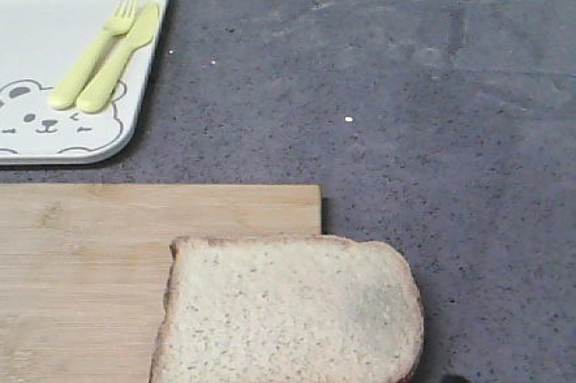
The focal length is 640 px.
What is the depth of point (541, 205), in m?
0.426
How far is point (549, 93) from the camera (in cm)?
50.6
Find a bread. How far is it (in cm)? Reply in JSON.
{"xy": [291, 327], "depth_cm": 33.2}
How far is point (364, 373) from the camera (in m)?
0.314
